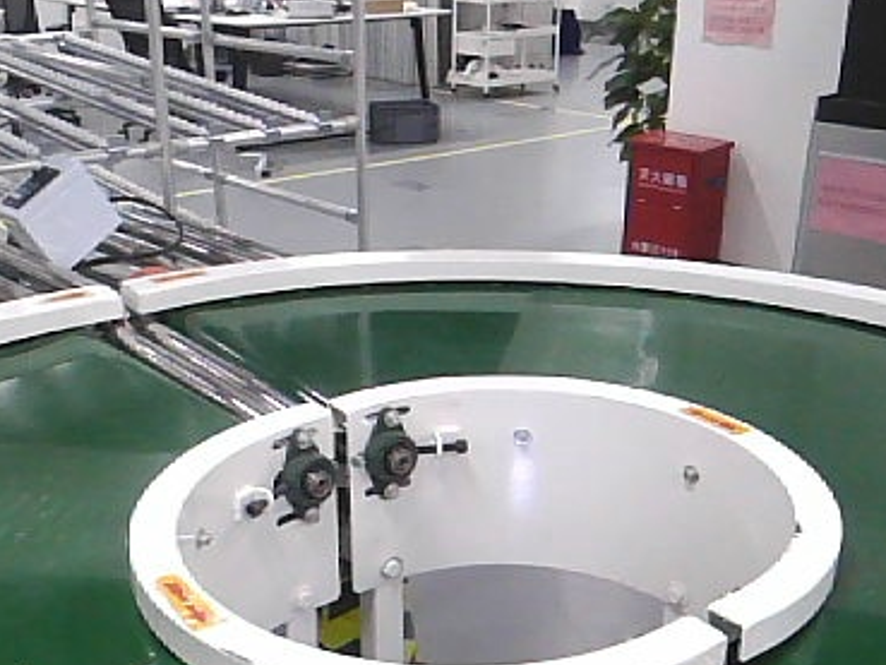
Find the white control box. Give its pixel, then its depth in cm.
(61, 214), 203.4 cm
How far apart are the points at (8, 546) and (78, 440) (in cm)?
23.3
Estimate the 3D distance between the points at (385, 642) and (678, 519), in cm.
38.4
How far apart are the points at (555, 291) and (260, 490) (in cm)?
75.9
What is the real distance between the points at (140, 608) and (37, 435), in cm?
41.7
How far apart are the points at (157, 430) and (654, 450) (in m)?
0.549
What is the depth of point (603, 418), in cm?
130.3
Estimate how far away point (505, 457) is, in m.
1.359
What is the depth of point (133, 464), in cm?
123.4
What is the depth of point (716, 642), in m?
0.873
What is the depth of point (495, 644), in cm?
238.6
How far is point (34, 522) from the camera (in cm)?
111.8
